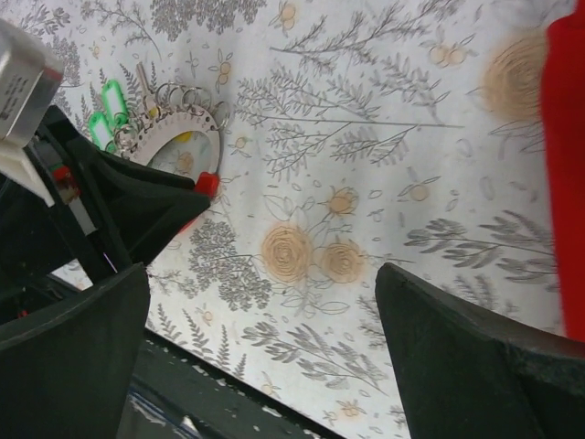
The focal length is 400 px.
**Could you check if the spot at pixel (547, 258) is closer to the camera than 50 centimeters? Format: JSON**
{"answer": true}

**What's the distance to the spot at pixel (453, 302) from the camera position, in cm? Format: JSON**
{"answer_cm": 10.5}

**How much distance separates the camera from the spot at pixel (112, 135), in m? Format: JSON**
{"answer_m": 0.359}

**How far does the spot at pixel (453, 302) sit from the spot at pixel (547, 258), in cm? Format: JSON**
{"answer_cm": 13.2}

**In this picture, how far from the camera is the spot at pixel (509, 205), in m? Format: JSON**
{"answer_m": 0.212}

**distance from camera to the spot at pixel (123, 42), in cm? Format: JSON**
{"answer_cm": 34.8}

